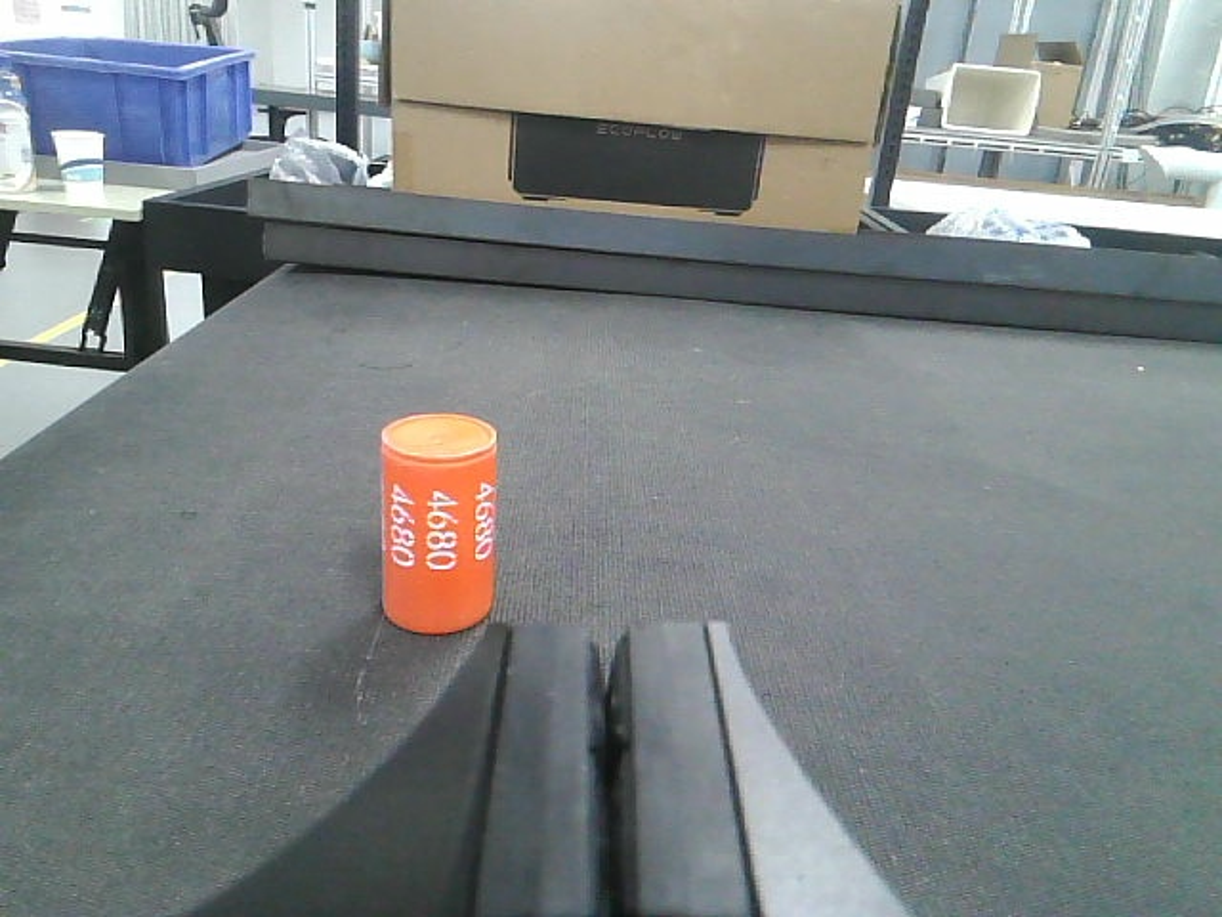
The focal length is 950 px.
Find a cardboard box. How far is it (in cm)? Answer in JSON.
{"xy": [451, 151], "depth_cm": 92.3}
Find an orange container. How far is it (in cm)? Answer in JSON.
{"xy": [440, 457], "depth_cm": 36.4}
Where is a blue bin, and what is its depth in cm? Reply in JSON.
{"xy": [167, 104], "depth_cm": 151.8}
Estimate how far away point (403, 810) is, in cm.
7.9
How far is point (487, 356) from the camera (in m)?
0.736
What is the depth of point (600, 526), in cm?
48.2
